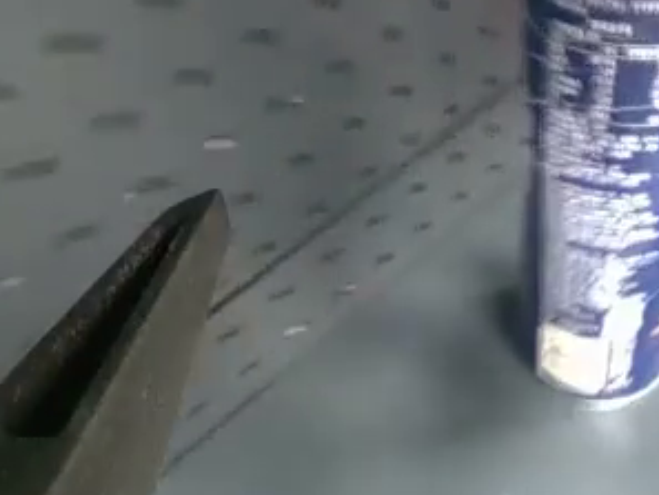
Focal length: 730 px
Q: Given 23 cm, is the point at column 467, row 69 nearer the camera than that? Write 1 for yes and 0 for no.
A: 0
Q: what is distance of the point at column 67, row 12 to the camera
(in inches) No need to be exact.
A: around 7 in
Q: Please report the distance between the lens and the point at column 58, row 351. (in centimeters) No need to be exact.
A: around 9 cm
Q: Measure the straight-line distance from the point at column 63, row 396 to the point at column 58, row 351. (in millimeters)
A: around 6 mm
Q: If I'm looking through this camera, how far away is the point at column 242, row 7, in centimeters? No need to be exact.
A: around 22 cm
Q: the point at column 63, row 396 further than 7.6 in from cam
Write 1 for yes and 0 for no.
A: 0
